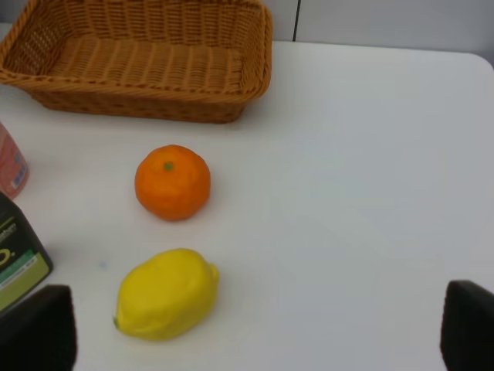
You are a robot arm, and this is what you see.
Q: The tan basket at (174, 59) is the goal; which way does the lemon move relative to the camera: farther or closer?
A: Farther
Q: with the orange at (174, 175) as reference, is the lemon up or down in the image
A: Down
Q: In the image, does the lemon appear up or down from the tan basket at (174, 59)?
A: Down
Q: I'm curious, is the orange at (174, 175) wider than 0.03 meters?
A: Yes
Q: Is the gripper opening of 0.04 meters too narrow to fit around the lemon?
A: Yes
